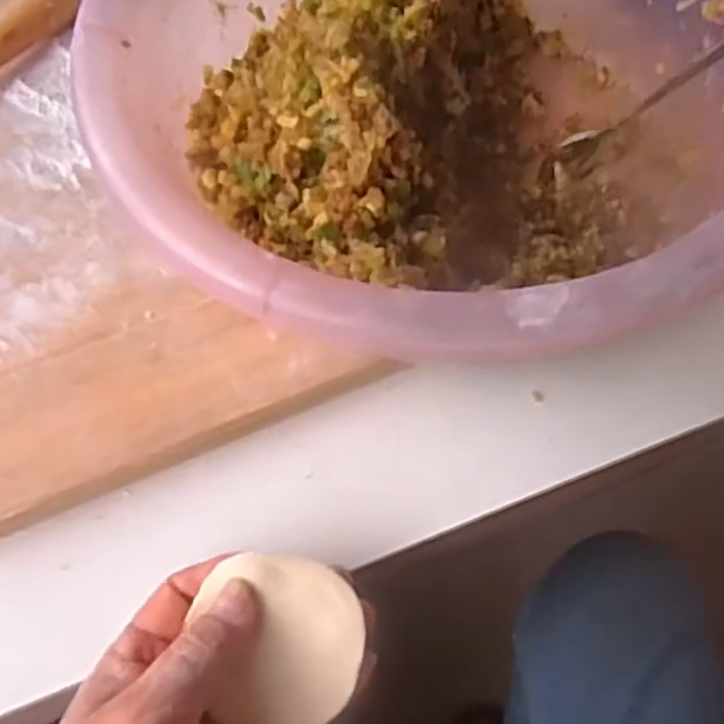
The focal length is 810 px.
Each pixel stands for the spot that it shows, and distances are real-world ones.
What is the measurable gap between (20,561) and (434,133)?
261 mm

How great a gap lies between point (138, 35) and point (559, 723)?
53.1 cm

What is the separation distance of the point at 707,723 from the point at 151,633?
406 millimetres

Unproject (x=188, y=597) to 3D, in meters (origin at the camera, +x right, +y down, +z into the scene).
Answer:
(-0.067, 0.091, 0.313)

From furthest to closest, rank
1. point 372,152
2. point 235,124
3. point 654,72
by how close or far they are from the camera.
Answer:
1. point 654,72
2. point 235,124
3. point 372,152

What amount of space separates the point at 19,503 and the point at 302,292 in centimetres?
17.2

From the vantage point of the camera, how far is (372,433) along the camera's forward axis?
0.358 meters

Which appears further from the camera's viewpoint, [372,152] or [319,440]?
[319,440]

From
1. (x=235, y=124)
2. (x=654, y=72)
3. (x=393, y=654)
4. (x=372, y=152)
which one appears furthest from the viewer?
(x=393, y=654)

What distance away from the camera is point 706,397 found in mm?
355

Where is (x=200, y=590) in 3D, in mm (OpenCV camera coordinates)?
(-62, 88, 311)

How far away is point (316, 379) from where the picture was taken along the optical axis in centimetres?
36.2

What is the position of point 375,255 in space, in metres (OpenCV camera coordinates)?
(0.005, -0.036, 0.274)

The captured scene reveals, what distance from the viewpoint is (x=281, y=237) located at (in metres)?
0.304

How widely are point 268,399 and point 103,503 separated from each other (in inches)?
3.35

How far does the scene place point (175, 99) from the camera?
0.348 meters

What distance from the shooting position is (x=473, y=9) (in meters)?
0.388

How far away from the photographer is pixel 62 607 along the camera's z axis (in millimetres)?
341

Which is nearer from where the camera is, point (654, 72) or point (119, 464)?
point (119, 464)

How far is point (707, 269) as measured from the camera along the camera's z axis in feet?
0.798

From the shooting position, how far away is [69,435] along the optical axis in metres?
0.354

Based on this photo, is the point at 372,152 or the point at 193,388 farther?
the point at 193,388

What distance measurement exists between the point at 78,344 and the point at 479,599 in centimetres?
101.2
